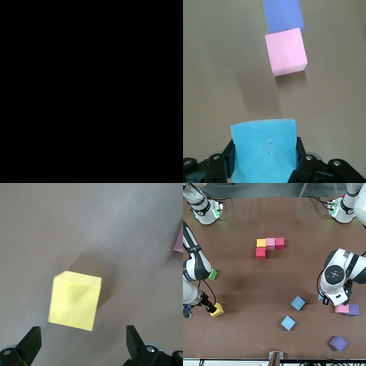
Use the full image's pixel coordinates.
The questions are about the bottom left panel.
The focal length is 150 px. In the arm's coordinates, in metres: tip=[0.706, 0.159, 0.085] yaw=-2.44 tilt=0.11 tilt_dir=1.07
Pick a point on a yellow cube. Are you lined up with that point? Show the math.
Yellow cube: at (74, 300)
Going straight down, the gripper lands at: (87, 316)
Gap right in the image ~ -0.017 m
Gap up in the image ~ 0.022 m
Image right, in the arm's axes = (cos(yaw), sin(yaw)) = (cos(-2.44), sin(-2.44)) = (-0.764, -0.645)
Image up, in the arm's axes = (-sin(yaw), cos(yaw)) = (0.645, -0.764)
Move = gap right * image right + gap up * image up = -0.017 * (-0.764, -0.645) + 0.022 * (0.645, -0.764) = (0.027, -0.006) m
Goal = tip + move = (0.706, 0.159) + (0.027, -0.006) = (0.733, 0.153) m
Distance to move = sqrt(0.027**2 + (-0.006)**2) = 0.028 m
Lined up (within 0.02 m)? 0.028 >= 0.02, so no
